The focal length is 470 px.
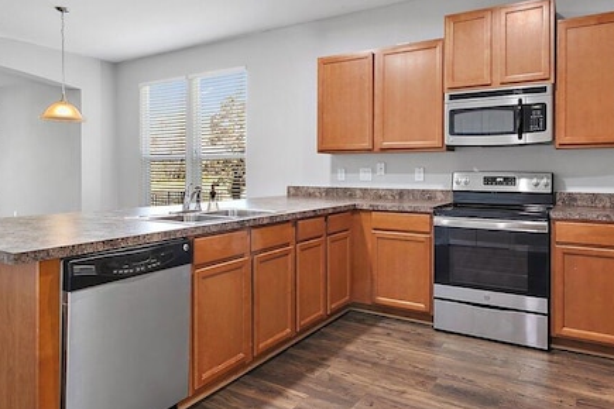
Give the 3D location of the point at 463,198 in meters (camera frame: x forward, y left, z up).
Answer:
(3.84, -1.29, 0.05)

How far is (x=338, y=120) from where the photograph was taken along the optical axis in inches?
165

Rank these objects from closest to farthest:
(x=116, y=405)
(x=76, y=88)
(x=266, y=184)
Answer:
(x=116, y=405)
(x=266, y=184)
(x=76, y=88)

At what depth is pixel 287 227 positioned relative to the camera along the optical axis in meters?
3.06

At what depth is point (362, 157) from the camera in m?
4.45

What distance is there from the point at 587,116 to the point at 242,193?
347 centimetres

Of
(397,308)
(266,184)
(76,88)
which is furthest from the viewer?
(76,88)

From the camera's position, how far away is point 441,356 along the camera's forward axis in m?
3.06

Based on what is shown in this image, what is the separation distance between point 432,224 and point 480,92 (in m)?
1.06

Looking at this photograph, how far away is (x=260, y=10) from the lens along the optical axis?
172 inches

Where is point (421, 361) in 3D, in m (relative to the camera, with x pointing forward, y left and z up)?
(2.96, -0.72, -0.98)

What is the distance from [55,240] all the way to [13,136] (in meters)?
7.23

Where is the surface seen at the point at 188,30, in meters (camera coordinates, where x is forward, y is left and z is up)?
(4.98, 1.28, 1.89)

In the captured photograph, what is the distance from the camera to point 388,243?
3.70 metres

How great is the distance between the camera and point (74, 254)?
1.75 metres

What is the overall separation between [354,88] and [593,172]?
6.47ft

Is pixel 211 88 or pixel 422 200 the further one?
pixel 211 88

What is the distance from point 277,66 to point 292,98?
41cm

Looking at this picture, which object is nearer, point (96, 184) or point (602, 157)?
point (602, 157)

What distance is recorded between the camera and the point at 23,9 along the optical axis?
4371 millimetres

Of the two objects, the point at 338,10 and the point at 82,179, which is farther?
the point at 82,179

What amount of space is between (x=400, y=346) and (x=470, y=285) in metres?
0.67

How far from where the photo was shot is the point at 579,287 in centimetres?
300
